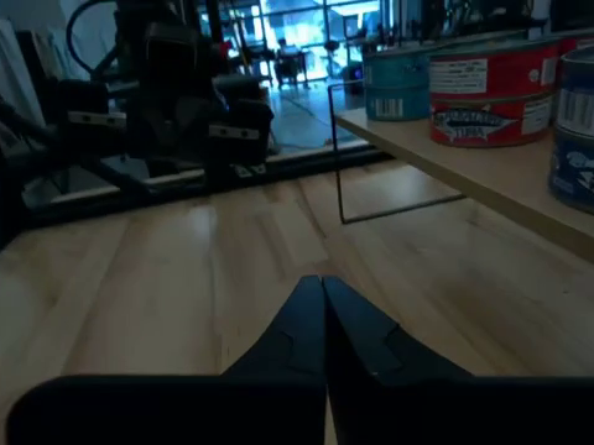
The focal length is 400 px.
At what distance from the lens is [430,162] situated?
0.939ft

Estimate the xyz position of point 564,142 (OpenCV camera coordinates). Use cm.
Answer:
(12.2, -3.6, 18.8)

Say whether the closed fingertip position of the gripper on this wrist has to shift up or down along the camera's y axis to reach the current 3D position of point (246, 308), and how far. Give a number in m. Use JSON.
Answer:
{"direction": "down", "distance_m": 0.067}

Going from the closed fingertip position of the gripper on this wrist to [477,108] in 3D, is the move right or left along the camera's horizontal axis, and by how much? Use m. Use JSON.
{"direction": "right", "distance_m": 0.119}

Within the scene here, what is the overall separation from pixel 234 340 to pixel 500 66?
295 mm

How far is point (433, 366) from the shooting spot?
0.061 metres

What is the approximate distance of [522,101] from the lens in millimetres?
277

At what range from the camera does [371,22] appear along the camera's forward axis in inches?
164.30

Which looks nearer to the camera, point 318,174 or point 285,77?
point 318,174

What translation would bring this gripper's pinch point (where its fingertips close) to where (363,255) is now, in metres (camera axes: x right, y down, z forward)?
(0.069, 0.019, 0.354)

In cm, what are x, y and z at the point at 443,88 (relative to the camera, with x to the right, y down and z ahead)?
(10.7, -9.8, 29.8)

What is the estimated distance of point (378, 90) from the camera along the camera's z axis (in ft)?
1.326

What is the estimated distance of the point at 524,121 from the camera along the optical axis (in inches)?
11.14

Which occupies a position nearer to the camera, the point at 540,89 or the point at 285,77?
the point at 540,89

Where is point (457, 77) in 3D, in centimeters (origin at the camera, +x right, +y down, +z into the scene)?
(11.2, -10.2, 28.5)

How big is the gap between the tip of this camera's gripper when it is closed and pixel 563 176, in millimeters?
148

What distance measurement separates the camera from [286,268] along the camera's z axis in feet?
1.506

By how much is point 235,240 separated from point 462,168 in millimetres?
345

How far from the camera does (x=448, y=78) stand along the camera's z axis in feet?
0.955

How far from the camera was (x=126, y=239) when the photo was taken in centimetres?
59.3

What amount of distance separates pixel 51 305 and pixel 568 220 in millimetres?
491

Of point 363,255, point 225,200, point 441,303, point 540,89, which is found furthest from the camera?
point 225,200

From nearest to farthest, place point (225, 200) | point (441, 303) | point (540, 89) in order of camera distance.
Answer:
1. point (540, 89)
2. point (441, 303)
3. point (225, 200)

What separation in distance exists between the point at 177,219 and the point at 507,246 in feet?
1.526

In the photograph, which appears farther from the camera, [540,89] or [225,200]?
[225,200]

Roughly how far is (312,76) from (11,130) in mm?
3891

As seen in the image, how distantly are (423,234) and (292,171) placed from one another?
32.8cm
